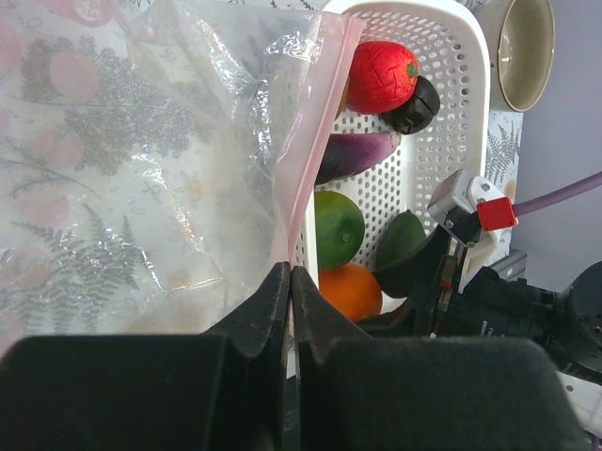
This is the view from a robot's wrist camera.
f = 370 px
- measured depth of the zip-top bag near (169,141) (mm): 284
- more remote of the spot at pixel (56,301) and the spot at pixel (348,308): spot at pixel (348,308)
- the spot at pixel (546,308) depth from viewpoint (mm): 249
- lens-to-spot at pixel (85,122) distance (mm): 249
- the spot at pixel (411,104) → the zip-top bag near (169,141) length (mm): 232
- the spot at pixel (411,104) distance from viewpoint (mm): 361
